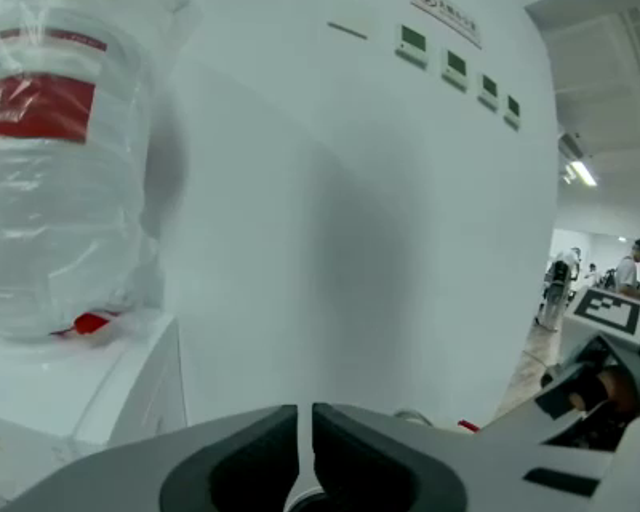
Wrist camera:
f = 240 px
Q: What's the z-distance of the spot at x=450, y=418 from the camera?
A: About 64.1 centimeters
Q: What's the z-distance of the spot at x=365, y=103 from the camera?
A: About 42.3 centimeters
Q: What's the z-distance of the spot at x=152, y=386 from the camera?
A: About 21.9 centimeters
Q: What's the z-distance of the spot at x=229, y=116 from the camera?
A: About 35.1 centimeters
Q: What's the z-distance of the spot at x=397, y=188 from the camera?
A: About 46.4 centimeters
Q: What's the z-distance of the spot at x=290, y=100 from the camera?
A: About 37.9 centimeters
